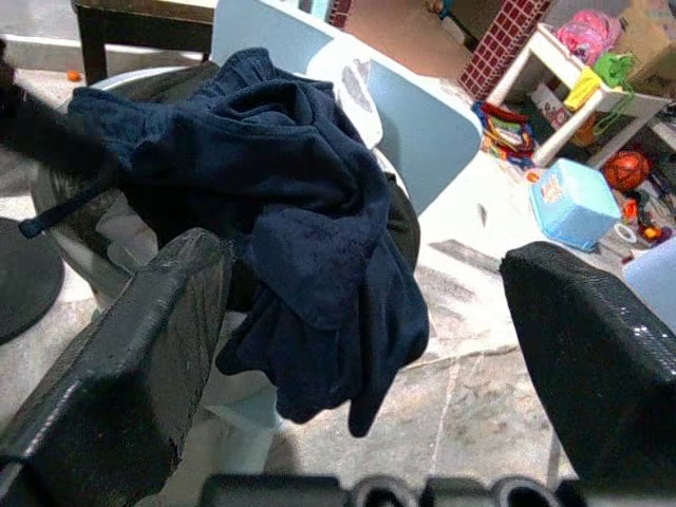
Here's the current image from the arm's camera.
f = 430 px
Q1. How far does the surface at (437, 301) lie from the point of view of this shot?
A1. about 117.6 cm

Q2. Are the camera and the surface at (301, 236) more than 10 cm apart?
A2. yes

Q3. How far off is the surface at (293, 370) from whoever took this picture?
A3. about 26.5 cm

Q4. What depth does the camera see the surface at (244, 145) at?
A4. about 27.2 cm

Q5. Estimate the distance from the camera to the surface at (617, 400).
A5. about 6.5 cm

